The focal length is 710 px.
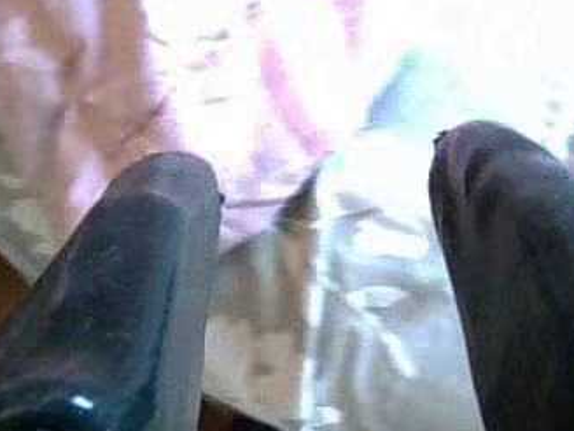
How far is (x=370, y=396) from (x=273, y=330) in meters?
0.042

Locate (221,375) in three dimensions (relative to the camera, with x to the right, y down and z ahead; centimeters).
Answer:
(-2.6, 6.2, 26.6)

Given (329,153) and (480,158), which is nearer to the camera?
(480,158)

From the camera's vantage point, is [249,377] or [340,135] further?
[249,377]

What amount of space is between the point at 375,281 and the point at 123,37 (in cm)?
10.9

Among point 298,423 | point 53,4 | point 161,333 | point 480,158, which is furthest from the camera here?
point 298,423

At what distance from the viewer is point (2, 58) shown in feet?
0.739

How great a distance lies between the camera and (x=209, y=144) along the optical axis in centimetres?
20.5

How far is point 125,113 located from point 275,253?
6.7 centimetres

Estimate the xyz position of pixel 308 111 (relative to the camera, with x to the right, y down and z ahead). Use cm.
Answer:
(0.6, -3.0, 20.7)

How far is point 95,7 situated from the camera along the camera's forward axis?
203mm

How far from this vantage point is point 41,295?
0.063m

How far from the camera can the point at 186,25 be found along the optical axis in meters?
0.200

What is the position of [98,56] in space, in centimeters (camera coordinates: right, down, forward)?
(-5.5, -4.6, 20.6)

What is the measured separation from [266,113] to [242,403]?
12.2 centimetres

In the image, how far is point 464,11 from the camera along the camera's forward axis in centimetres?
22.2

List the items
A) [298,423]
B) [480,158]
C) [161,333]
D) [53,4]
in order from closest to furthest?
[161,333]
[480,158]
[53,4]
[298,423]

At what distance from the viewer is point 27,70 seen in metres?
0.222

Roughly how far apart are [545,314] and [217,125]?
0.153m

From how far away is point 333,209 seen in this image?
22.8 cm

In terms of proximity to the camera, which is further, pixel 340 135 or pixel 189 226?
pixel 340 135

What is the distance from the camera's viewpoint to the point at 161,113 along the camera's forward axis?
20.3 cm

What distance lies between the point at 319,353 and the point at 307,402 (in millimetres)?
23
